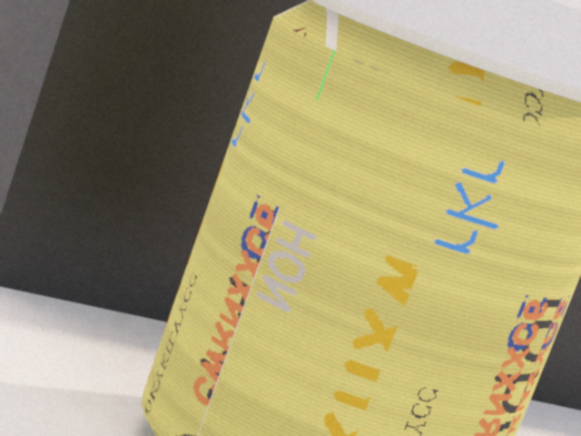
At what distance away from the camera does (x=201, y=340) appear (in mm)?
246

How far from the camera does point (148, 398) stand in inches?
10.21

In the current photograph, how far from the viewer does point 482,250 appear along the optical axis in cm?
23.1

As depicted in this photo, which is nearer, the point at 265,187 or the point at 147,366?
the point at 265,187

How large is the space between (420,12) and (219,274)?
0.054m

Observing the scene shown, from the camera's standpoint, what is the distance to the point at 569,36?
0.228 metres

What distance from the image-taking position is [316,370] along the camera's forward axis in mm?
235

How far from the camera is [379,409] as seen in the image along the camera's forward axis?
0.235 metres

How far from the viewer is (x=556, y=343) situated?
0.380 meters

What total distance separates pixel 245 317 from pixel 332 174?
0.027 metres

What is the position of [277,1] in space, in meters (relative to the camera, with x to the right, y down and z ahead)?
(-0.003, -0.046, 0.323)

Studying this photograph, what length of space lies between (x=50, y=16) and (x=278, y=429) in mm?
118

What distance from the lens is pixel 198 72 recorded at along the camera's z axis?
322 millimetres

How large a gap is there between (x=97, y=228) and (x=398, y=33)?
11.4 cm

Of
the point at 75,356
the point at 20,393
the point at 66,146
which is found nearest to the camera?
the point at 20,393

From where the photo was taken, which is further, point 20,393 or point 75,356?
point 75,356

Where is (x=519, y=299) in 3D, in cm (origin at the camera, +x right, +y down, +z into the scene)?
(3.6, 1.3, 23.8)

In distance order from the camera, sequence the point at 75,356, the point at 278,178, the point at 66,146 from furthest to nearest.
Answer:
the point at 66,146, the point at 75,356, the point at 278,178

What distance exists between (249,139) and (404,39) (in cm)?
3.2

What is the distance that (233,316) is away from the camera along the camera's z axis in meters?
0.242

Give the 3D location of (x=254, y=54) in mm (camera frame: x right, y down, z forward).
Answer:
(-8, -35, 325)

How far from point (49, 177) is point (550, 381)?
5.58 inches

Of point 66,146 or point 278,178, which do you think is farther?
point 66,146
